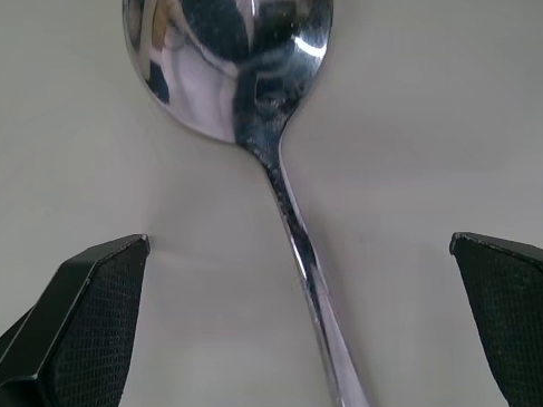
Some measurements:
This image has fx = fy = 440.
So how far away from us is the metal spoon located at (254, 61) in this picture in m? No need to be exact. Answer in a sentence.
In this image, the depth of the metal spoon located at (254, 61) is roughly 0.10 m.
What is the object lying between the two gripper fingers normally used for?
It is used for eating, stirring or serving food.
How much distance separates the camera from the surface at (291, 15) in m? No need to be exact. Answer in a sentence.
The image puts the surface at (291, 15) at a depth of 0.10 m.
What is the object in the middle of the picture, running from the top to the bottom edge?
A metal spoon
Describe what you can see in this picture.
A shiny metal spoon lies on a plain pale surface, with the black textured fingers of a gripper at the lower left and right edges.
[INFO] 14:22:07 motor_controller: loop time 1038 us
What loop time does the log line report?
1038 us
